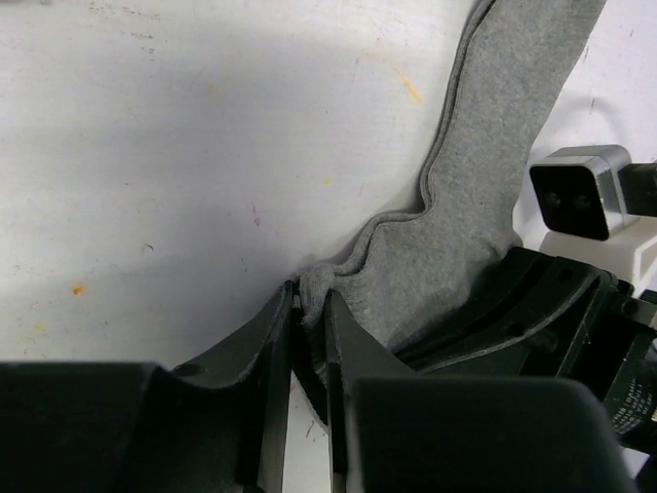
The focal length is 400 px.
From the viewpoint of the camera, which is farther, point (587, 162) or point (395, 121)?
point (587, 162)

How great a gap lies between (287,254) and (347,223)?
0.097 ft

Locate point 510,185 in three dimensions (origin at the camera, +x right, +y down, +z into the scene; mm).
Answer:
(98, -34, 214)

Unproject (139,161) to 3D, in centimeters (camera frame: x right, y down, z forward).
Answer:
(-5.4, -2.5, 11.4)

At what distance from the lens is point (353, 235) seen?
170 millimetres

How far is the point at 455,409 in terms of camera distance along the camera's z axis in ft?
0.10

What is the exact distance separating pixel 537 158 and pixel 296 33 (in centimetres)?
17.5

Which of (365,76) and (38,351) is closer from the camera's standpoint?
(38,351)

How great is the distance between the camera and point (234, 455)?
0.06 meters

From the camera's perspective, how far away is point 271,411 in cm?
8.7

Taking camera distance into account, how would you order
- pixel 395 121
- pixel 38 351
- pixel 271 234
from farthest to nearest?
pixel 395 121 > pixel 271 234 > pixel 38 351

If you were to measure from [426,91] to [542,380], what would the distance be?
16.2 cm

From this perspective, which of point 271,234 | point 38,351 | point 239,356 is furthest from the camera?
point 271,234

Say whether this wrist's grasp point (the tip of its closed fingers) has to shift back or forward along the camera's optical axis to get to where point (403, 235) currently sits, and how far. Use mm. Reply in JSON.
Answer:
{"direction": "forward", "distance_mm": 29}

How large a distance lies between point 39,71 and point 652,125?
420mm

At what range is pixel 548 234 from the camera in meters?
0.23

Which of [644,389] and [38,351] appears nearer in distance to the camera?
[38,351]

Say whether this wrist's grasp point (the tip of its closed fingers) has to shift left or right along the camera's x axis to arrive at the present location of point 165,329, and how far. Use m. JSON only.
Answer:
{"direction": "left", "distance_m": 0.047}

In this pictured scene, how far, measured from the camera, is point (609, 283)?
172 millimetres

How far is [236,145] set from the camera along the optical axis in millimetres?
130

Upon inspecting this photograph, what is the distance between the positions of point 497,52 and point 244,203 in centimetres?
14.0

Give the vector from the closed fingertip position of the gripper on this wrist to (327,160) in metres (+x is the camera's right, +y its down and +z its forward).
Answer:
(0.006, -0.051, 0.003)

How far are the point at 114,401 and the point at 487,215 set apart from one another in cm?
20.2

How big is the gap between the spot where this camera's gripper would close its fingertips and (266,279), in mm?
18

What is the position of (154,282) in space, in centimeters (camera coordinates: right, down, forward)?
(-5.4, 1.1, 12.6)

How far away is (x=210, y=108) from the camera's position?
0.12m

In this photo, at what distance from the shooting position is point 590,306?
0.17 metres
